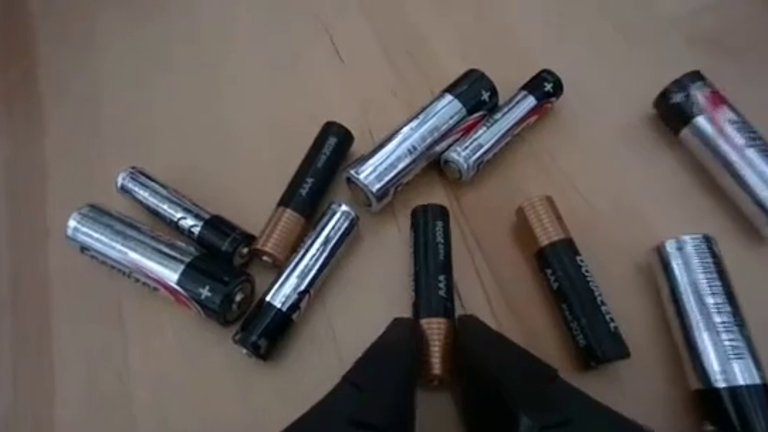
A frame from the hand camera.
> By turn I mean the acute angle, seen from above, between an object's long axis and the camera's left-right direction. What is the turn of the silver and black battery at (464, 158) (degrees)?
Around 43°.
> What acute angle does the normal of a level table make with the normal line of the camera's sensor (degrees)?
Around 29°.
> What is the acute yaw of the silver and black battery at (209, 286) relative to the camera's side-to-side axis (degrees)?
Around 25°.
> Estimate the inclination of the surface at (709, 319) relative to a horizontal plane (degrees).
Around 15°.
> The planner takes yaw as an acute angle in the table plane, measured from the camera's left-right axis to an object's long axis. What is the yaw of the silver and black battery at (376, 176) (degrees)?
Around 44°.
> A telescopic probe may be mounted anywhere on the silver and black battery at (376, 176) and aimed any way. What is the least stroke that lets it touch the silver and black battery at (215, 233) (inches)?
Around 1 inch.
